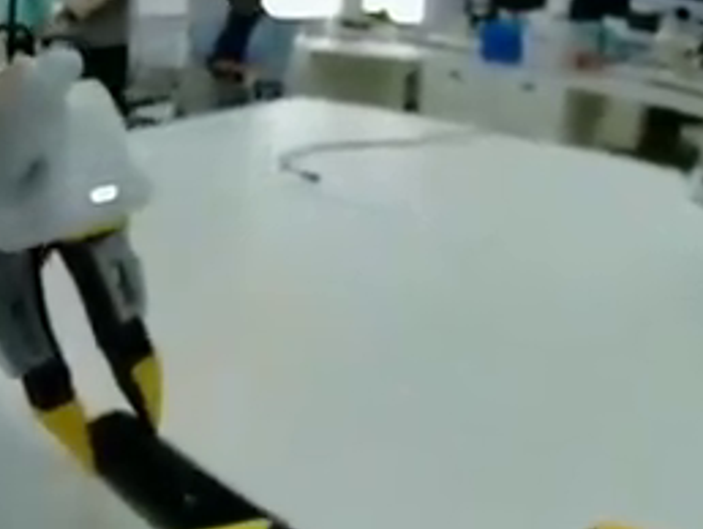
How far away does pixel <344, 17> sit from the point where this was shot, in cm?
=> The estimated depth of pixel <344, 17> from the camera is 486.9 centimeters.
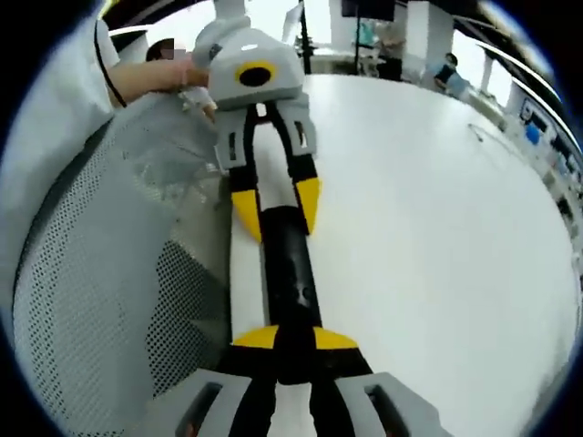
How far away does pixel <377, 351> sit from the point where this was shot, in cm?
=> The estimated depth of pixel <377, 351> from the camera is 12.0 centimeters.
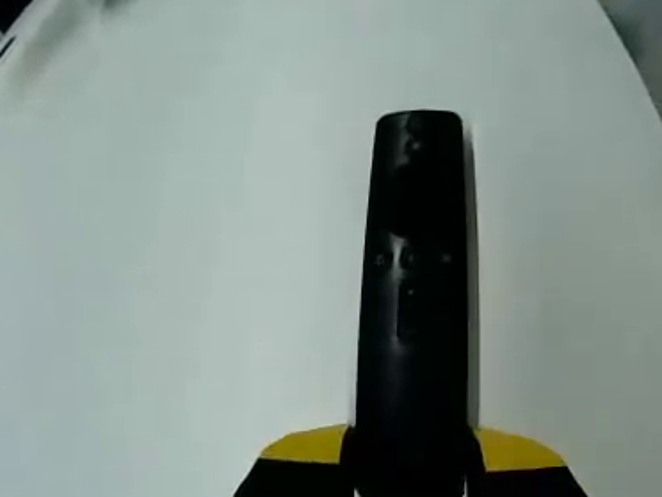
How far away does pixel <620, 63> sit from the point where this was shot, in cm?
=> The estimated depth of pixel <620, 63> from the camera is 15.5 centimeters.
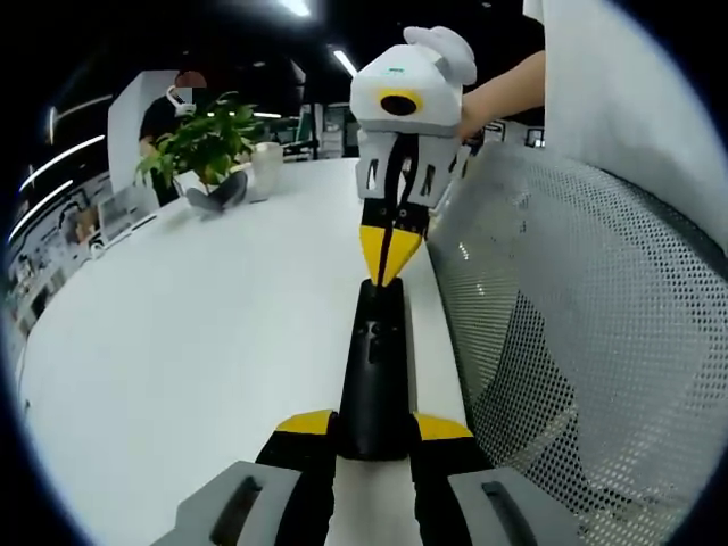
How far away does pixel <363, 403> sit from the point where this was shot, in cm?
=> The estimated depth of pixel <363, 403> from the camera is 12.8 centimeters.
